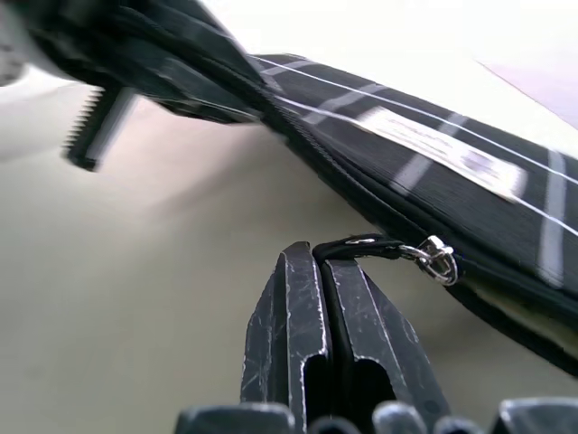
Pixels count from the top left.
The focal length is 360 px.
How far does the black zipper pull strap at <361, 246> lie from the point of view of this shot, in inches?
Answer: 4in
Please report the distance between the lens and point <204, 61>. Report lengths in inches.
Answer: 4in
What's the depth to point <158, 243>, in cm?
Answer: 18cm
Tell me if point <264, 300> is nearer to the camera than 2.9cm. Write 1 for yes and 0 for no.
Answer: 0
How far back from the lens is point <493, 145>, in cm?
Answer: 14cm
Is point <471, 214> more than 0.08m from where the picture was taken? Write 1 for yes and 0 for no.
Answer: 1
